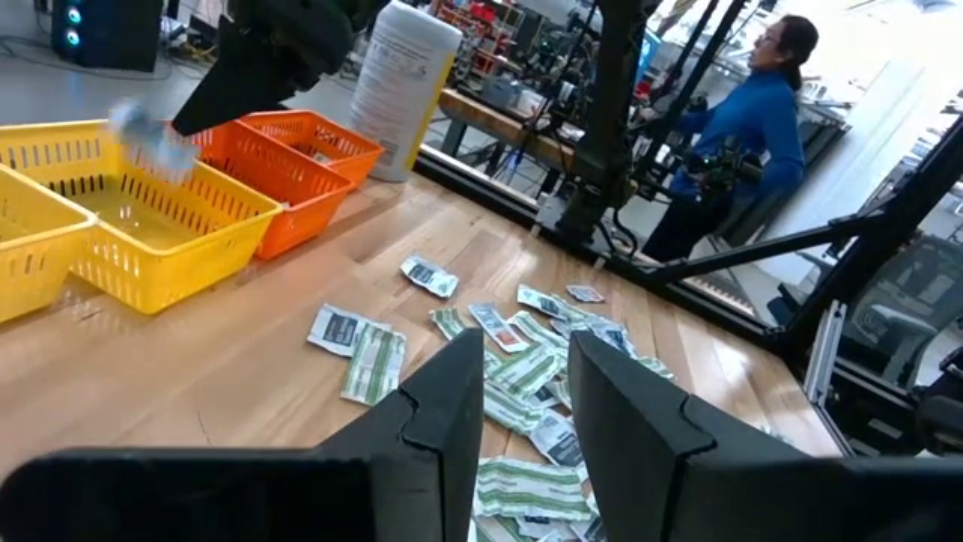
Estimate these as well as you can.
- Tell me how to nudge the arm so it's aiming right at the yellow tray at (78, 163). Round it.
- Left: 30 centimeters; up: 1 centimeter.
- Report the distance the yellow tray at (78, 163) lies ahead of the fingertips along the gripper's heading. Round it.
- Approx. 26 centimeters.
